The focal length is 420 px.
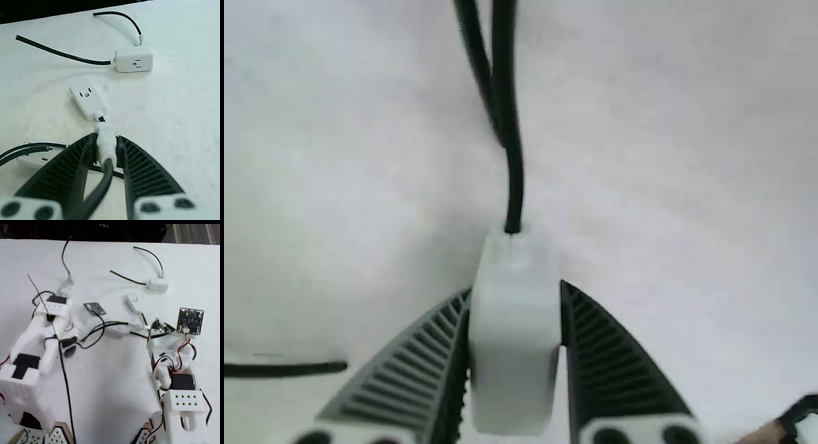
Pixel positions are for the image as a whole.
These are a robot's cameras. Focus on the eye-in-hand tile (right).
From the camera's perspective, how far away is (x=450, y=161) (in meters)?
0.107

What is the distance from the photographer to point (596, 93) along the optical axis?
0.103 meters

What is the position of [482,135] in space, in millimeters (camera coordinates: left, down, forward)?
(10, -22, 105)

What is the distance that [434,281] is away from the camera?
4.95 inches

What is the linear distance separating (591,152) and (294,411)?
13.4 centimetres

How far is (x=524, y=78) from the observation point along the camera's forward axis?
9.9 cm

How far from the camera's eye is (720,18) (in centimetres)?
9.8

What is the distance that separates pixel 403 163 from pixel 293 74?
30 mm

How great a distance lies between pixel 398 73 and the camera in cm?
9.5

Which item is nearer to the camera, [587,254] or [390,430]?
[390,430]

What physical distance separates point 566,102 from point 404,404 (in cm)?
7.6

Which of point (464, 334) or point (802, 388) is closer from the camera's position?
point (464, 334)

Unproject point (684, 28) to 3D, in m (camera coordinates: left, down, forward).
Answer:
(-0.038, -0.045, 0.098)

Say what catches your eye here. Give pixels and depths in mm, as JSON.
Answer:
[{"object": "white plug", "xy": [512, 334], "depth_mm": 101}]

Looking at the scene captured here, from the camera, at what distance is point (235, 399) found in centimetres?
13.9

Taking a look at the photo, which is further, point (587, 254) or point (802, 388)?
point (802, 388)

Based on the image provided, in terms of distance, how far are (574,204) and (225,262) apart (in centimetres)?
9.6

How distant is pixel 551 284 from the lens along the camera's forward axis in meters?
0.107
